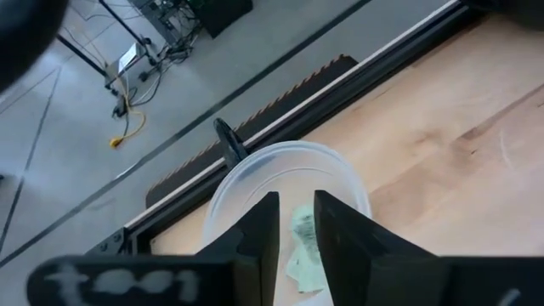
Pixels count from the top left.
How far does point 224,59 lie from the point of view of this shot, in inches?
About 81.8 in.

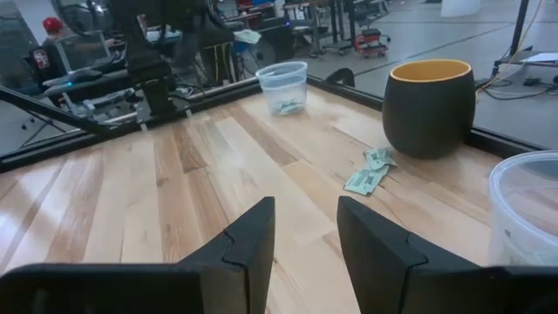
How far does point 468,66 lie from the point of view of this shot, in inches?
About 12.6 in.

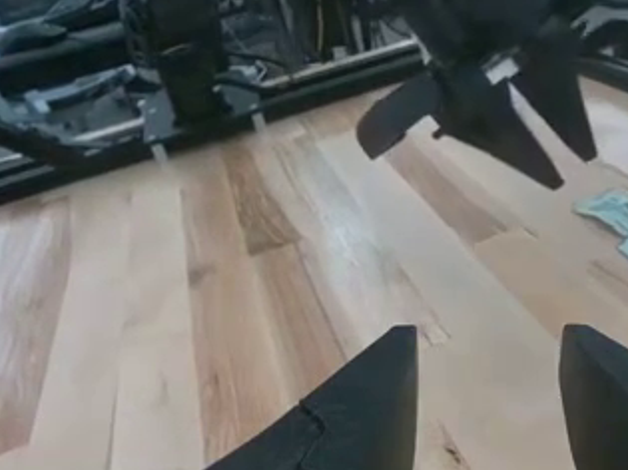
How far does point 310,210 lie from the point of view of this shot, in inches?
About 20.3 in.

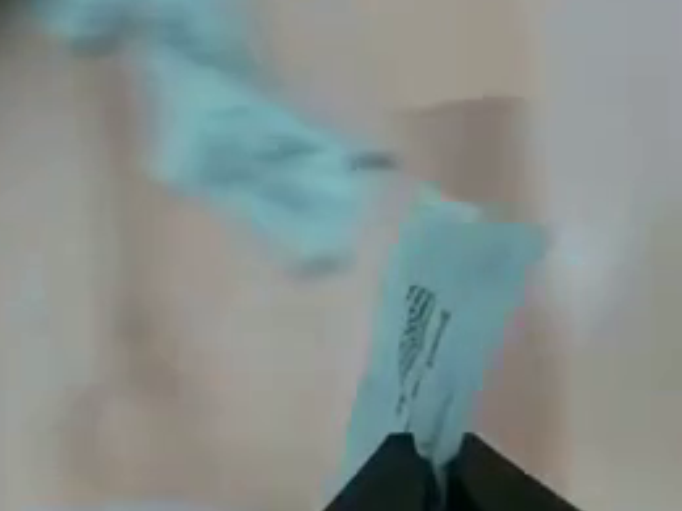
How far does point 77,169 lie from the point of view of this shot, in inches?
About 10.5 in.

